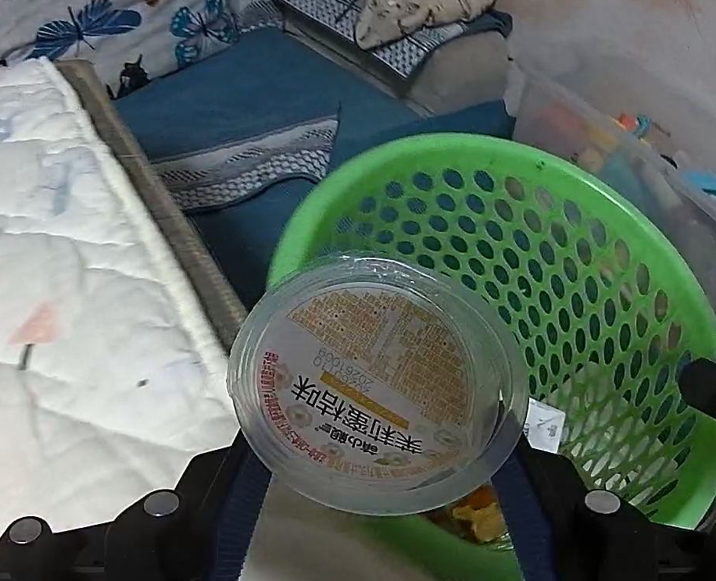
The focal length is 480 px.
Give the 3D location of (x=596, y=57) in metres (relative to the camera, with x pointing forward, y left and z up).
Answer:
(0.673, -0.398, 0.396)

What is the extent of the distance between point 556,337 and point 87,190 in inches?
14.09

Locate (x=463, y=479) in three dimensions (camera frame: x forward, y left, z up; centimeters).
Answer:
(9.3, -2.2, -3.9)

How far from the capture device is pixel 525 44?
2.745 ft

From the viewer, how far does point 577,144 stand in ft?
1.743

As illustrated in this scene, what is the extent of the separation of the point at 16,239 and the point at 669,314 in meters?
0.405

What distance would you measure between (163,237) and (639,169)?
49.7cm

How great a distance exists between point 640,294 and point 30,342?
0.365 m

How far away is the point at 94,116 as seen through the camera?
31.1 centimetres

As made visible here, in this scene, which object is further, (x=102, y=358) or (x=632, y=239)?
(x=632, y=239)

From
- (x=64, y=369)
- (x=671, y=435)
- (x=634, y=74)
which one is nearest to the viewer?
(x=64, y=369)

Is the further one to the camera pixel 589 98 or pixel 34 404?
pixel 589 98

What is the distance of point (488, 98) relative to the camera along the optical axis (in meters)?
0.902

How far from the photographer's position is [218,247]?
2.062 ft

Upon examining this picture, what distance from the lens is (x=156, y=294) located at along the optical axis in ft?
0.696

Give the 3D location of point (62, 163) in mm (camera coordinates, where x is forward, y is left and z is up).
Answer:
(265, 194, 82)

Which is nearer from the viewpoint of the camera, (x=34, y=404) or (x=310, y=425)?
(x=310, y=425)

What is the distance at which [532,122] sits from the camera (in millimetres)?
576

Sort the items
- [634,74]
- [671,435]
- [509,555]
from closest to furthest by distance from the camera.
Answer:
[509,555]
[671,435]
[634,74]

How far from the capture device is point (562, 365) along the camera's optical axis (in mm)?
370

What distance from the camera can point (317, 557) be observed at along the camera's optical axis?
14.9cm

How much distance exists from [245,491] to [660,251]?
297 mm

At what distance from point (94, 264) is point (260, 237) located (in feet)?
1.405
